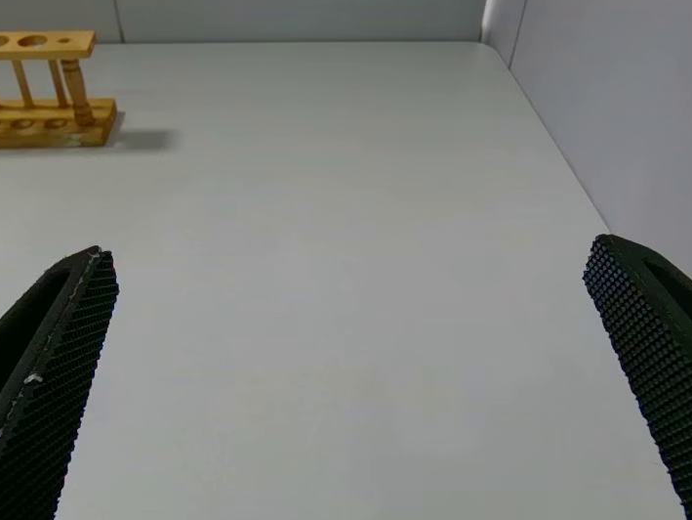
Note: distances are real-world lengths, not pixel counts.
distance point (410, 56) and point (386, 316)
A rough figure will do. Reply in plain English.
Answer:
Between point (410, 56) and point (386, 316), the distance is 46 centimeters.
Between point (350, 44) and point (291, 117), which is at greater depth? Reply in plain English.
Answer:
Depth comparison of point (350, 44) and point (291, 117): the farther is point (350, 44).
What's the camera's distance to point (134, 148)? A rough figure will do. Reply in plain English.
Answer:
Point (134, 148) has a depth from the camera of 54 centimeters.
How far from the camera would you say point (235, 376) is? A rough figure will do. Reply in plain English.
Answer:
The distance between the lens and point (235, 376) is 34 centimeters.
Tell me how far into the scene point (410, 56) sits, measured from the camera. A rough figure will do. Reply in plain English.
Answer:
Point (410, 56) lies at roughly 76 centimeters from the camera.
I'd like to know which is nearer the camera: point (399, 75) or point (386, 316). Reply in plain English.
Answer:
Between point (399, 75) and point (386, 316), the one that comes first in depth is point (386, 316).
